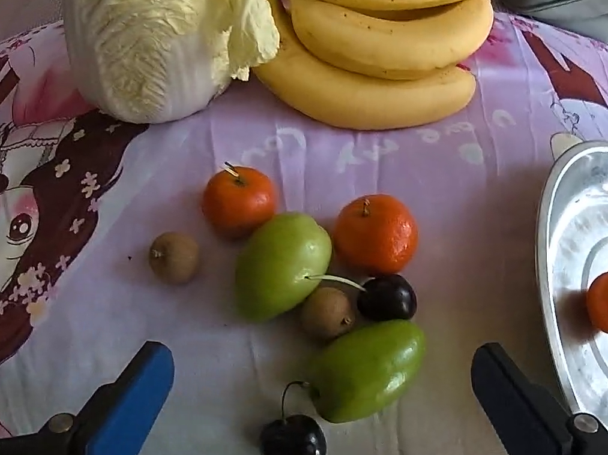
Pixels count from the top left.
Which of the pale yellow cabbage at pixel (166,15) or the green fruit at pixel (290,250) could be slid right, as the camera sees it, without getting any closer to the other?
the green fruit
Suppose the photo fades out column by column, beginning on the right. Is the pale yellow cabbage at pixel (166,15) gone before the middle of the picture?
no
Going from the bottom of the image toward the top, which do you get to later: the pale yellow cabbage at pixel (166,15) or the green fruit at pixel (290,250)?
the pale yellow cabbage
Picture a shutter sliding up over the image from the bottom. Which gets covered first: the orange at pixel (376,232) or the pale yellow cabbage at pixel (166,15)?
the orange
